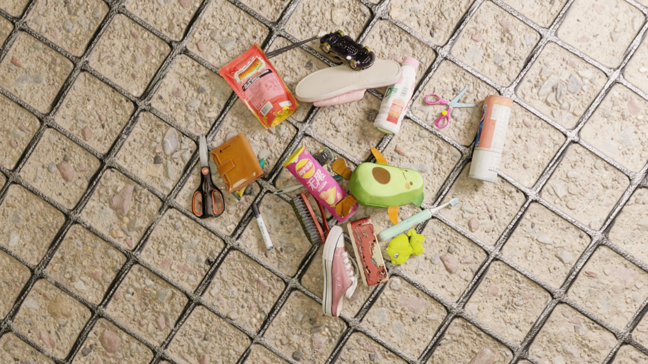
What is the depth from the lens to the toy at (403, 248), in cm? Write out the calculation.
Edges: (388, 255), (424, 237)
Actual size across the line of sight ≈ 10.6 cm
Size in pixels = √((424 − 388)² + (255 − 237)²) = 40 px
Focal length ≈ 460 px
Depth = focal length × actual size ÷ size in pixels = 460 × 10.6 ÷ 40 = 121.9 cm
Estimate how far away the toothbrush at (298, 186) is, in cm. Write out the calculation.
Edges: (273, 192), (341, 177)
Actual size across the line of sight ≈ 18.5 cm
Size in pixels = √((341 − 273)² + (192 − 177)²) = 70 px
Depth = focal length × actual size ÷ size in pixels = 460 × 18.5 ÷ 70 = 121.6 cm
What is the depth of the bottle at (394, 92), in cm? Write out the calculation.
Edges: (413, 57), (384, 132)
Actual size across the line of sight ≈ 20.6 cm
Size in pixels = √((413 − 384)² + (132 − 57)²) = 80 px
Depth = focal length × actual size ÷ size in pixels = 460 × 20.6 ÷ 80 = 118.5 cm
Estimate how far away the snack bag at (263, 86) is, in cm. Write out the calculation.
Edges: (236, 57), (284, 120)
Actual size across the line of sight ≈ 20.6 cm
Size in pixels = √((284 − 236)² + (120 − 57)²) = 79 px
Depth = focal length × actual size ÷ size in pixels = 460 × 20.6 ÷ 79 = 119.9 cm
